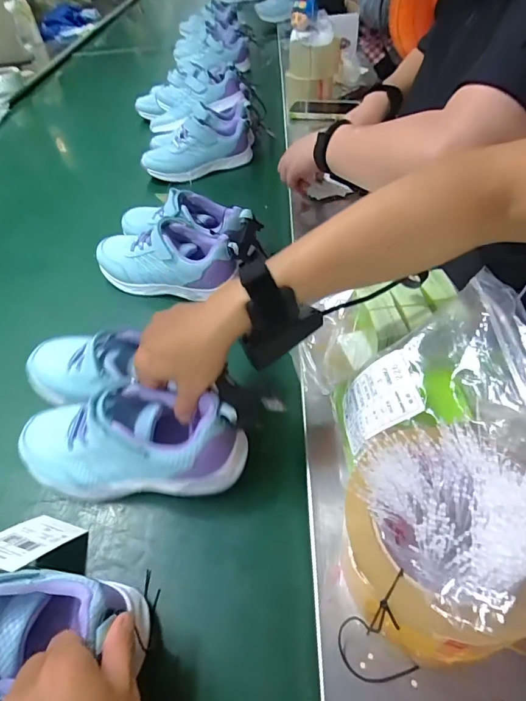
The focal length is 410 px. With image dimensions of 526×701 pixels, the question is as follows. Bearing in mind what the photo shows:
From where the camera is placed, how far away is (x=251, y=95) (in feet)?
3.02

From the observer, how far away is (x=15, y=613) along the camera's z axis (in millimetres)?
274

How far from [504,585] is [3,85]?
5.764 ft

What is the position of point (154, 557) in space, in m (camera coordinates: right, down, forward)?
(-0.090, 0.171, 0.338)

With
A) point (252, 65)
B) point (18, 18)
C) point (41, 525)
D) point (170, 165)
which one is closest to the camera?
point (41, 525)

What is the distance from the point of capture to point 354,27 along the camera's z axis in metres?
1.22

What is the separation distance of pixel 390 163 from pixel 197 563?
0.45m

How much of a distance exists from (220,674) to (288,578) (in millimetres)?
81

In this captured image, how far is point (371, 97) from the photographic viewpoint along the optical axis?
68.5 cm

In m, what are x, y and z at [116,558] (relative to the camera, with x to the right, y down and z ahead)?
(-0.122, 0.173, 0.341)

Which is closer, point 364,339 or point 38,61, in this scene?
point 364,339

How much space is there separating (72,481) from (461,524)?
0.31 metres

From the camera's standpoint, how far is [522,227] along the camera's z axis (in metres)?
0.26

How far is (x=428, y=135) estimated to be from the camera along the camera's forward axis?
0.41 metres

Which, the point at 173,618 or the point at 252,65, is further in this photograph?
the point at 252,65

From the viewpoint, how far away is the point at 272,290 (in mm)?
284

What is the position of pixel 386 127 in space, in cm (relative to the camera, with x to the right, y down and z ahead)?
(13.3, -24.1, 44.1)

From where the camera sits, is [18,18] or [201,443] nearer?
[201,443]

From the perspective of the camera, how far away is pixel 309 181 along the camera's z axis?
0.66 m

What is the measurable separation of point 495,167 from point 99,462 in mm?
365

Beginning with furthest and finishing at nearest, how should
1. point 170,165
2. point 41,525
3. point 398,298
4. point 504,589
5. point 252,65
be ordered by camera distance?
point 252,65, point 170,165, point 398,298, point 41,525, point 504,589

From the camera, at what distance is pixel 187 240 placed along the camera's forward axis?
561 mm

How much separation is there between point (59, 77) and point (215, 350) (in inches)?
84.85
